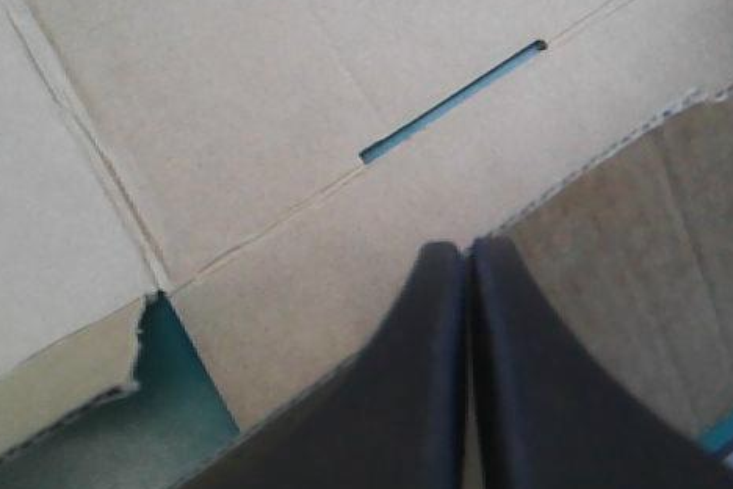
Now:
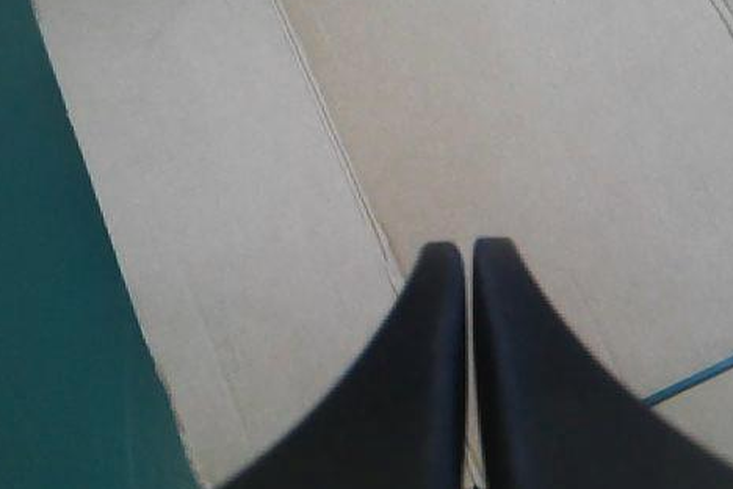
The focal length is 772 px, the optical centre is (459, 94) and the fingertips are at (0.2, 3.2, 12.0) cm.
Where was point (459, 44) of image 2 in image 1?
out of view
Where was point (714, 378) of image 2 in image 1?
[500, 80]
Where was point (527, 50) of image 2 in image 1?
out of view
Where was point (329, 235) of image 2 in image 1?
out of view
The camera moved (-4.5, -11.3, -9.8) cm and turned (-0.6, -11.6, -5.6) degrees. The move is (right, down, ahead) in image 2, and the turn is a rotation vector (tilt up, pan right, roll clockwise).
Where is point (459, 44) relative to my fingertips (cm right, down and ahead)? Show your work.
Match in image 1: out of view, so can't triangulate
Depth ~ 35.3 cm
Right of the camera = (x - centre x) * depth / focal length = (459 - 459) * 35.3 / 772 = 0.0 cm
Down from the camera = (y - centre y) * depth / focal length = (44 - 94) * 35.3 / 772 = -2.3 cm
From the fingertips = (right, down, depth) - fingertips = (0.0, -2.3, 35.3) - (0.2, 3.2, 12.0) = (-0.2, -5.5, 23.3) cm
Would closing now pinch that exact spot? no
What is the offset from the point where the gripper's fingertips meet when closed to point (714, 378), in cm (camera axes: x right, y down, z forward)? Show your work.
Match in image 1: (500, 80)
Lens distortion: small
With the camera's turn undone = (500, 80) rotated by (0.6, 11.6, 5.6) degrees = (662, 83)
Shift in y = 83 - 378 = -295 px
Pixels from centre = 83 - 94 = -11 px
Depth = (focal length * move down - pixels from centre * move ahead) / shift = (772 * (-11.3) - (-11) * (-9.8)) / (-295) = (-8723.6 - 107.8) / (-295) = -8831.4 / (-295) = 29.9 cm
Right of the camera = (x - centre x) * depth / focal length = (714 - 459) * 29.9 / 772 = 9.9 cm
Down from the camera = (y - centre y) * depth / focal length = (378 - 94) * 29.9 / 772 = 11.0 cm
From the fingertips = (right, down, depth) - fingertips = (9.9, 11.0, 29.9) - (0.2, 3.2, 12.0) = (9.7, 7.8, 17.9) cm
Would closing now pinch that exact spot? no
